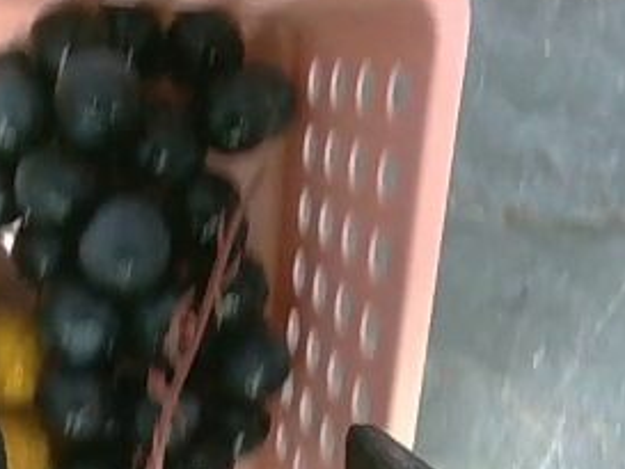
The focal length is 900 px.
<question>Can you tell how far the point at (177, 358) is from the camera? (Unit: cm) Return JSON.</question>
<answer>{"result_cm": 18.0}</answer>
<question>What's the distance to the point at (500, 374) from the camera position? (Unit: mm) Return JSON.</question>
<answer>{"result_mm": 262}</answer>
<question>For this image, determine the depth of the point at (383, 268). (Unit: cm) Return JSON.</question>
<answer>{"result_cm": 16.9}</answer>
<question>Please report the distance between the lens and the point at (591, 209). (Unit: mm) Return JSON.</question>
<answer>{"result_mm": 258}</answer>
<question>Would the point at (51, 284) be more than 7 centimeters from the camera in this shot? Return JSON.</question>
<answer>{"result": true}</answer>
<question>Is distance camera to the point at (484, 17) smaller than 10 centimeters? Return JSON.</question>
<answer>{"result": false}</answer>
